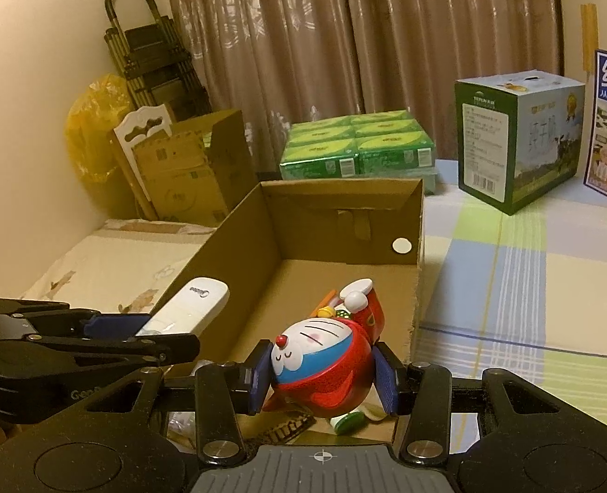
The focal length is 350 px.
Query: distance from the checked tablecloth at (556, 307) to the remote at (189, 307) in centimeters? Number only.
Result: 40
Query: What distance separates the remote at (189, 307) from the camera in centimeters? Number only.
Result: 23
Query: Find the distance between the checked tablecloth at (556, 307) and the camera. Use centimeters. Number only.
Result: 33
Query: What is the depth value of point (197, 38) in centimeters? Number only.
Result: 165
Query: I'd like the distance from the camera to point (359, 195). Use centimeters. Number only.
Result: 41
Query: Of point (251, 282) and point (420, 38), which one is farther from the camera?
Result: point (420, 38)
Query: Depth of point (290, 437) from the viewer in centimeters? Number only.
Result: 29
Query: Which one's nearer, point (333, 255) or point (153, 264)?
Result: point (333, 255)
